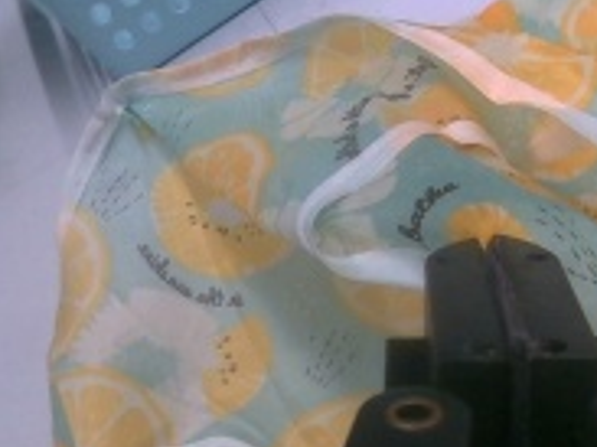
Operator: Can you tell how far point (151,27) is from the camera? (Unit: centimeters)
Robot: 33.9
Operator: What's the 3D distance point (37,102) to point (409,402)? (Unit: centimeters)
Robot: 35.3
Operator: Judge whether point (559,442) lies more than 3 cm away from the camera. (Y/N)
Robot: Y
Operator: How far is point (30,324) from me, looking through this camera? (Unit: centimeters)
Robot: 29.6
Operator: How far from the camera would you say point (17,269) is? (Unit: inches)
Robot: 12.5
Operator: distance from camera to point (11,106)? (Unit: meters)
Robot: 0.396
